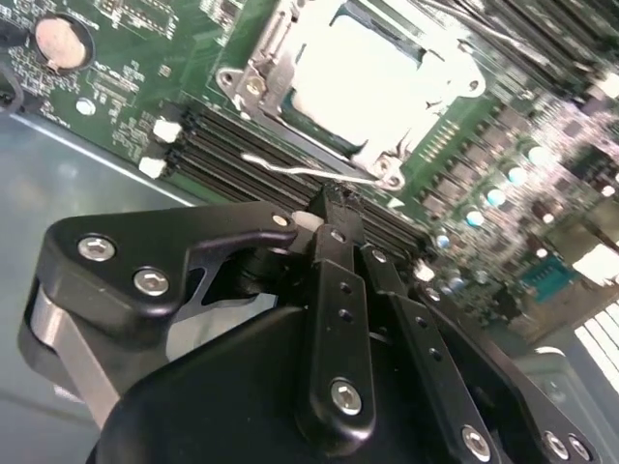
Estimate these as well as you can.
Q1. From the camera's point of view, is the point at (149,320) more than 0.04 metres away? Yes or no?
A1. yes

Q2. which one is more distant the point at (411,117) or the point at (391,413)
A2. point at (411,117)

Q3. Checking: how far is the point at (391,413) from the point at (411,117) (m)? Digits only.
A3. 0.135

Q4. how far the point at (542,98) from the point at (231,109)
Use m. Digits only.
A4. 0.140

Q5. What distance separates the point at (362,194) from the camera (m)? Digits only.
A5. 0.200

